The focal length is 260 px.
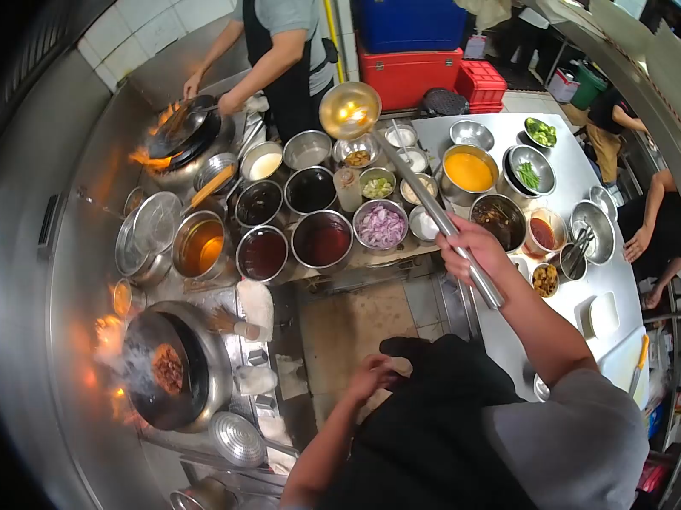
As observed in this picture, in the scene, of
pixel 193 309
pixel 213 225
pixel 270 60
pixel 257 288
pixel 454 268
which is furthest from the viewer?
pixel 213 225

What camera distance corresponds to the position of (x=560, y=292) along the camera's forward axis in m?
0.588

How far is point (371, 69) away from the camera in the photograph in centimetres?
137.3

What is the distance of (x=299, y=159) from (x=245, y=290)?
0.528 metres

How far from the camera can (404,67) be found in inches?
53.54

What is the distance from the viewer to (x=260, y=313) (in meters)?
0.824

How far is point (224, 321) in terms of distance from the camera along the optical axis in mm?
894

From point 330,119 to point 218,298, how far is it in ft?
2.523

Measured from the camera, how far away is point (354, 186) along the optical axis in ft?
2.342

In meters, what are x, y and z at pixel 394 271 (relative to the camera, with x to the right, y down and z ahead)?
(0.271, 0.082, 1.296)

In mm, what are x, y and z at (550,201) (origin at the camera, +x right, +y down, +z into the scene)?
(741, -194, 695)

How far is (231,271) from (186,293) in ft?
0.986

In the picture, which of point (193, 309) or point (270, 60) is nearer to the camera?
point (270, 60)

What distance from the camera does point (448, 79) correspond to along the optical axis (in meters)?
1.459

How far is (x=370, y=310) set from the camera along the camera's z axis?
5.147 feet

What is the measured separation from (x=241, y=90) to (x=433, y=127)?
0.664 metres

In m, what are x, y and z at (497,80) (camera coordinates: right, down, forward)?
(1.093, -1.271, 1.321)

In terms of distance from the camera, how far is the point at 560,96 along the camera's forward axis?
1.706 m

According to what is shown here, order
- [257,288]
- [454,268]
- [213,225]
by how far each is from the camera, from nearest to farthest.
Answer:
[454,268], [257,288], [213,225]

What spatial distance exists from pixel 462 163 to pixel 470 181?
62mm

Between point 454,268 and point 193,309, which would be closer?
point 454,268

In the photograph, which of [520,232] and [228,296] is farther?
[228,296]

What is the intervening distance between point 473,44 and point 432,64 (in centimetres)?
144.6
